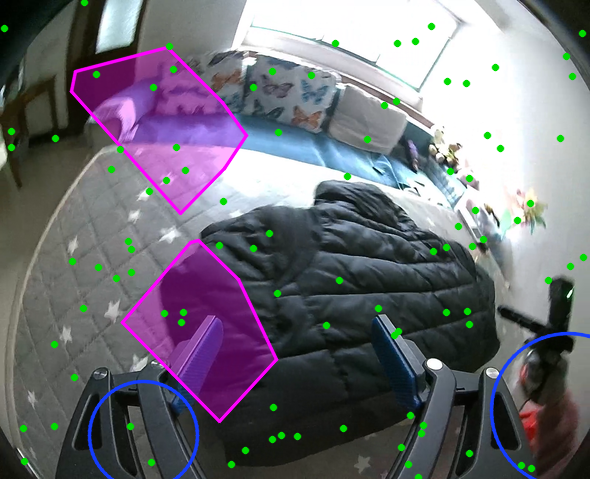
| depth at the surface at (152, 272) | 26.2cm |
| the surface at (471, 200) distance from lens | 149.6cm |
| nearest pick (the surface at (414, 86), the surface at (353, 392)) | the surface at (353, 392) |
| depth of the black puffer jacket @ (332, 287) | 21.7cm |
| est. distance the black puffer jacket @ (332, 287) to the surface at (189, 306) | 13.5cm |
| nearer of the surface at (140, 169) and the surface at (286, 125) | the surface at (140, 169) |
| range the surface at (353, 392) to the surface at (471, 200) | 208.0cm |
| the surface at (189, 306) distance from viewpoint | 18.1cm |
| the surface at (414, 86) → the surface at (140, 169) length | 348.5cm |
